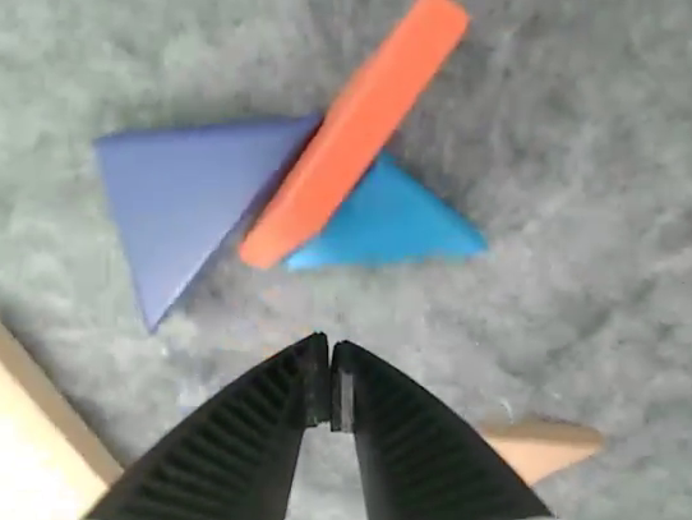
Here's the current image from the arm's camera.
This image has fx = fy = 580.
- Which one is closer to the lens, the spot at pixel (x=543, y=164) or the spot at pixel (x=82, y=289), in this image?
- the spot at pixel (x=543, y=164)
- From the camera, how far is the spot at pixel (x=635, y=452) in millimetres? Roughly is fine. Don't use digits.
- one hundred sixty-five millimetres
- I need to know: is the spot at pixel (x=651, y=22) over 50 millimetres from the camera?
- yep
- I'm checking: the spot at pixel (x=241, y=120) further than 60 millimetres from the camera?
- yep
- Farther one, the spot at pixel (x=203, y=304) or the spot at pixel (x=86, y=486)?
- the spot at pixel (x=86, y=486)
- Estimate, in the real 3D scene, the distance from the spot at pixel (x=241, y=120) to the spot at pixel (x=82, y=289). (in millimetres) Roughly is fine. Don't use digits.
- sixty-five millimetres
